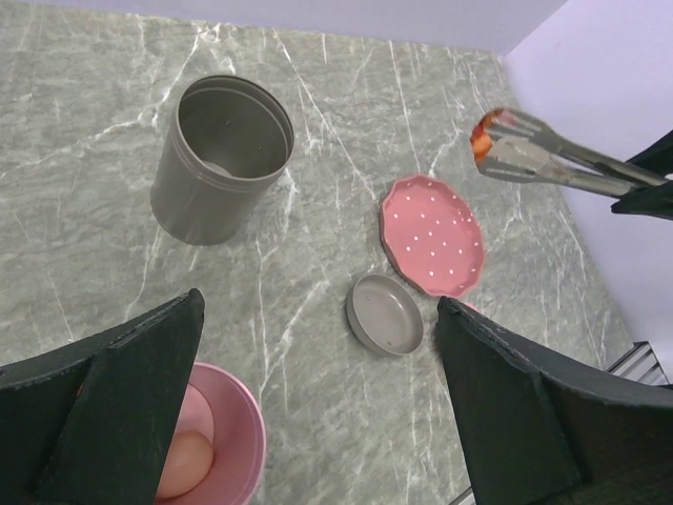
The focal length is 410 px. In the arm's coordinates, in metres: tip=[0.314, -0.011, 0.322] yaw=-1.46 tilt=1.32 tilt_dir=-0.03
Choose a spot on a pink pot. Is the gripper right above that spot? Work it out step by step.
Pink pot: at (226, 442)
Going straight down, the gripper lands at: (217, 362)
Gap right in the picture ≈ 0.036 m
Gap up in the picture ≈ -0.052 m
Picture right, in the arm's axes = (cos(yaw), sin(yaw)) = (cos(-1.46), sin(-1.46)) = (0.111, -0.994)
Picture up, in the arm's axes = (-sin(yaw), cos(yaw)) = (0.994, 0.111)
Move = gap right × picture right + gap up × picture up = 0.036 × (0.111, -0.994) + (-0.052) × (0.994, 0.111) = (-0.048, -0.042) m
Goal = tip + move = (0.314, -0.011) + (-0.048, -0.042) = (0.266, -0.053) m
Distance to move = √((-0.048)² + (-0.042)²) = 0.064 m
Lined up (within 0.02 m)? 0.064 ≥ 0.02, so no
